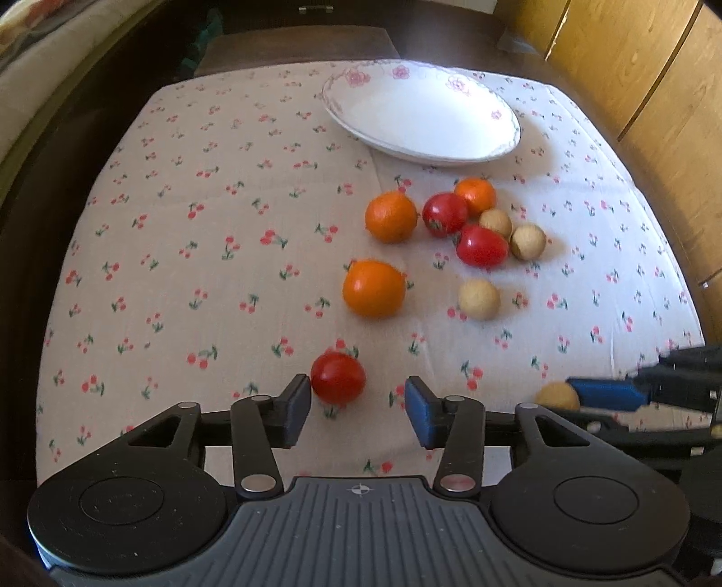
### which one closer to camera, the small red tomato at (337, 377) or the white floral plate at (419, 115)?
Between the white floral plate at (419, 115) and the small red tomato at (337, 377), the nearer to the camera turns out to be the small red tomato.

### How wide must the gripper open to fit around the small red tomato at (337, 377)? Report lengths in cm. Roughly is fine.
A gripper closing on the small red tomato at (337, 377) needs an opening of about 3 cm.

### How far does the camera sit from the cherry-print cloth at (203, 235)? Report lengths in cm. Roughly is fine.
The cherry-print cloth at (203, 235) lies at roughly 22 cm from the camera.

